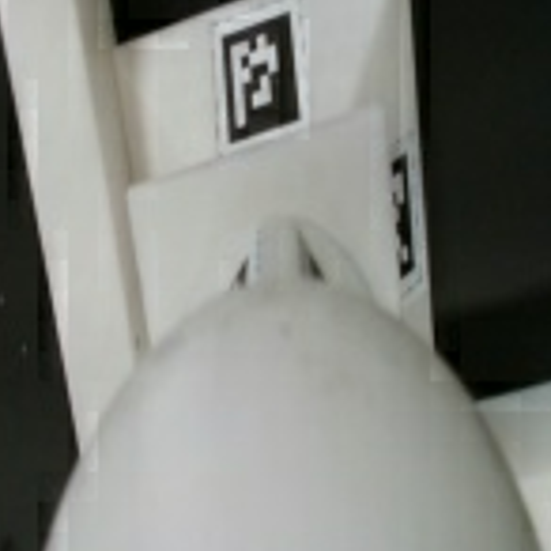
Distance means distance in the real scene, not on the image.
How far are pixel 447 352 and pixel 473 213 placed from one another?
0.089 ft

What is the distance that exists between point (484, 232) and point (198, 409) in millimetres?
150

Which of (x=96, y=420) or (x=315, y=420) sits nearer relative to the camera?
(x=315, y=420)

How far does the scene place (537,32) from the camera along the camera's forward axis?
18.0 centimetres

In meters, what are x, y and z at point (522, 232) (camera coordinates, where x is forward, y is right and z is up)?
(0.191, 0.078, 0.008)

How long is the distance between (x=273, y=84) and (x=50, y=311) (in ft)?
0.30

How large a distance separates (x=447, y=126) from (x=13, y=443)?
0.16 m

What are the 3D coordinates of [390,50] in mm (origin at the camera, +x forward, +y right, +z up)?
(168, 32, 35)

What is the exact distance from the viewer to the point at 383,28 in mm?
167

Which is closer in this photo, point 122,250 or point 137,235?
point 137,235

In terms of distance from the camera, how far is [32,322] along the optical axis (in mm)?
200

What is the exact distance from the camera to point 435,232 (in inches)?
7.54

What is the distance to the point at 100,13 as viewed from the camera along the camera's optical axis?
0.556 ft

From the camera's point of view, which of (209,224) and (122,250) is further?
(122,250)

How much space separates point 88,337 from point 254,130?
0.06 m

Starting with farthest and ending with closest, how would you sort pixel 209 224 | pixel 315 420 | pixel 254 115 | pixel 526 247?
pixel 526 247, pixel 254 115, pixel 209 224, pixel 315 420

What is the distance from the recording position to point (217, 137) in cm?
17.0

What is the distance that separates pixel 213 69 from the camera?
17.1 cm

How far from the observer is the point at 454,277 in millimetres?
194

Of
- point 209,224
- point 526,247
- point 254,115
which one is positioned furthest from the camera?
point 526,247

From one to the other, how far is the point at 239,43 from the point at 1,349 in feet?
0.34

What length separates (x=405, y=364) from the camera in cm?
6.1

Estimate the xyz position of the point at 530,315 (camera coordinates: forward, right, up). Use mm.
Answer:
(196, 82, -7)
